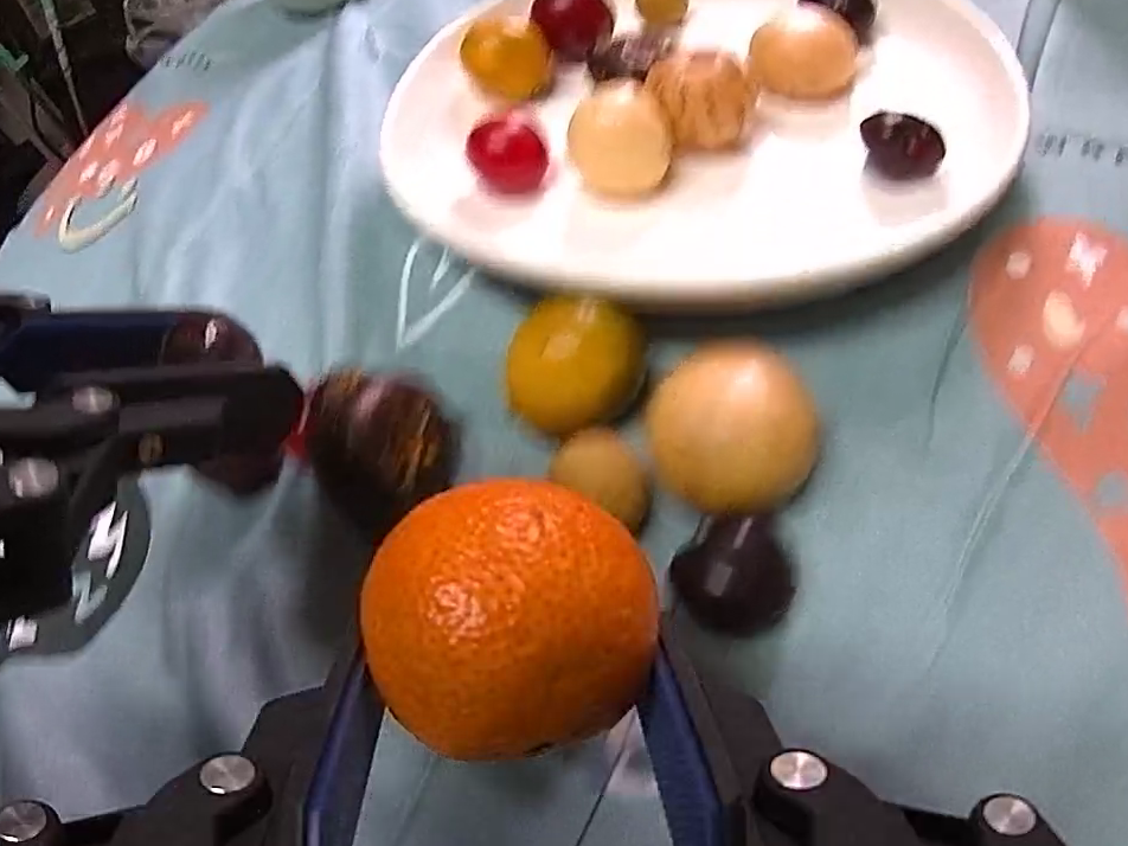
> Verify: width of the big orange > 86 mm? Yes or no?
No.
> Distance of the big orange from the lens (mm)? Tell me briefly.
The camera depth at the big orange is 97 mm.
